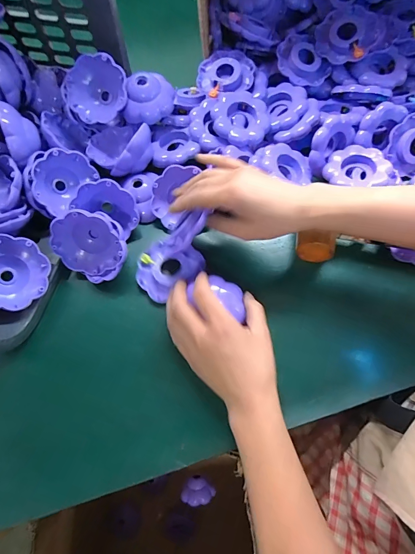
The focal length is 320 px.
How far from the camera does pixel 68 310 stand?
1.298 ft

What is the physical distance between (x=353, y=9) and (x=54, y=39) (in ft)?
1.441

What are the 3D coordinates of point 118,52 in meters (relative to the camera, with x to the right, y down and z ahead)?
(-0.124, -0.313, 0.433)

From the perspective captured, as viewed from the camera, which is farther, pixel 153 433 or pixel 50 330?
pixel 50 330

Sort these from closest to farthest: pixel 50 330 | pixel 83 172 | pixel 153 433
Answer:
1. pixel 153 433
2. pixel 50 330
3. pixel 83 172

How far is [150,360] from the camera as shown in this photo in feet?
1.248

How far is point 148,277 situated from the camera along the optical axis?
40.4 cm

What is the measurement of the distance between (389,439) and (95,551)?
859 millimetres

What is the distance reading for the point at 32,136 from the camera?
39.6 centimetres

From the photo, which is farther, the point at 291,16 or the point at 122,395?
the point at 291,16

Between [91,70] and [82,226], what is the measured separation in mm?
219

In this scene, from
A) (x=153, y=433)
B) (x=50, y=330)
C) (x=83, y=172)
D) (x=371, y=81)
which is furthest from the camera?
(x=371, y=81)

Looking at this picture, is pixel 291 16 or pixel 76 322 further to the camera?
pixel 291 16

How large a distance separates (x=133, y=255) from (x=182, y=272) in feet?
0.261

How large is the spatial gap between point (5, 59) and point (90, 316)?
1.103 ft

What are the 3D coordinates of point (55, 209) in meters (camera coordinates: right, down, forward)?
(-0.198, -0.087, 0.406)

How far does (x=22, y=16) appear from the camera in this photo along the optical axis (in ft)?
1.374

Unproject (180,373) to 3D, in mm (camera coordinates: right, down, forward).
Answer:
(-32, 113, 373)

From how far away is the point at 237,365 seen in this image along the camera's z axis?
0.312 m

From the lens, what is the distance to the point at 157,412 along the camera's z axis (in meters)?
0.358

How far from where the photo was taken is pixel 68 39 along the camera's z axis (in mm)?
434

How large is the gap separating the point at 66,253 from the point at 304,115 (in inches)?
14.97

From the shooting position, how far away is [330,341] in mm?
400
